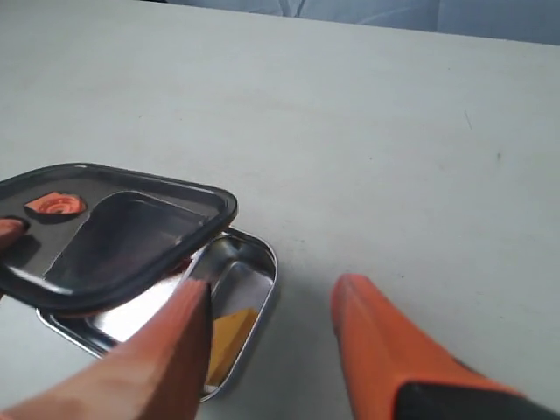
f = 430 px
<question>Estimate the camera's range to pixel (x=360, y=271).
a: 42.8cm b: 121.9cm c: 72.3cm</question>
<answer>a</answer>
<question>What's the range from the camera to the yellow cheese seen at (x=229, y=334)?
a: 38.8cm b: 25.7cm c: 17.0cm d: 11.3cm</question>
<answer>a</answer>
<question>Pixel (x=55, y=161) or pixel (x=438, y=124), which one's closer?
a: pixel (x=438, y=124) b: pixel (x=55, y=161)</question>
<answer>a</answer>
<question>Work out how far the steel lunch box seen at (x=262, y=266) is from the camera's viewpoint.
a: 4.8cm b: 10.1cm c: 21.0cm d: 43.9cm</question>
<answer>d</answer>
